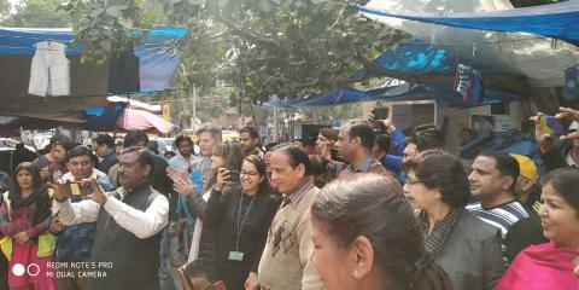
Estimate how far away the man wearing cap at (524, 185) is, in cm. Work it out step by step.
Edge pixels: (523, 155), (532, 210)
Actual size ≈ 38.0 cm
Size in pixels = √((532 - 523)² + (210 - 155)²) = 56 px
Focal length ≈ 560 px
Depth = focal length × actual size / size in pixels = 560 × 38.0 / 56 = 380.0 cm
